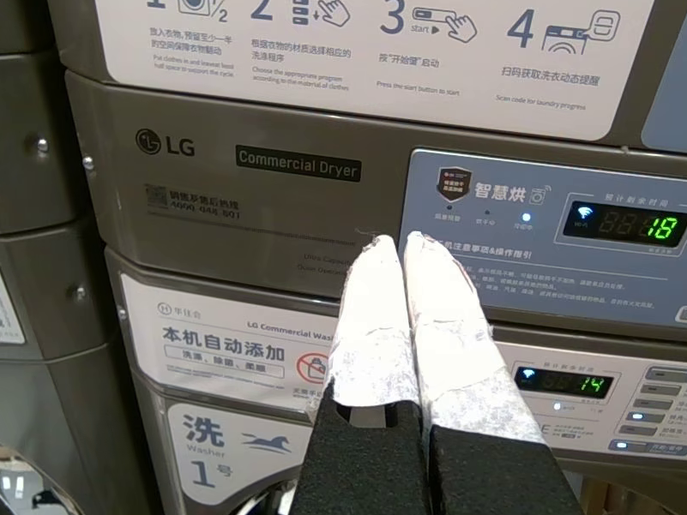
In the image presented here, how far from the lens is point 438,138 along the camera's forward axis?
31.0cm

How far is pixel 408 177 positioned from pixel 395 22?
0.084 m

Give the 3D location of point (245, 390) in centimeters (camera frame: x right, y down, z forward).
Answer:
(-7.9, 10.8, 45.2)

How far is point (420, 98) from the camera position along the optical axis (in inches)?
11.79

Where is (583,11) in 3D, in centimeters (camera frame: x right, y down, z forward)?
(11.4, -11.7, 26.7)

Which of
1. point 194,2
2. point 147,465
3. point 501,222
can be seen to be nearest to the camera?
point 194,2

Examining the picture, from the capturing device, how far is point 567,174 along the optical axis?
1.021ft

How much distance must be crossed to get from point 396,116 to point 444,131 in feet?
0.091

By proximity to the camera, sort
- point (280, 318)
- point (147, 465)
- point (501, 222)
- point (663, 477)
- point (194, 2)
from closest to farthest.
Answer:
point (194, 2) < point (501, 222) < point (280, 318) < point (663, 477) < point (147, 465)

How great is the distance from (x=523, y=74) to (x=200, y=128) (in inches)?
7.16

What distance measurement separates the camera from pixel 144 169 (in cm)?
35.6

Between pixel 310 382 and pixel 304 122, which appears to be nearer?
pixel 304 122

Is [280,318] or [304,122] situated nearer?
[304,122]

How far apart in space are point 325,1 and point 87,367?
405mm

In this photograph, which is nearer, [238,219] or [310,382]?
[238,219]

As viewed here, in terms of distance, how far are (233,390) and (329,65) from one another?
275 mm

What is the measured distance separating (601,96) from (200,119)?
22.0 centimetres

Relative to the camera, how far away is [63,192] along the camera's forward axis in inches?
16.94

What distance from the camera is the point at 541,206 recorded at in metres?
0.324

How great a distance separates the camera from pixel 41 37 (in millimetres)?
375

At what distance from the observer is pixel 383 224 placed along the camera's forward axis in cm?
34.5

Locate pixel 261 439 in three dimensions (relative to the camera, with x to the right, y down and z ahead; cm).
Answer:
(-7.2, 15.8, 48.2)

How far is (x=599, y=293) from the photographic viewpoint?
0.354 meters
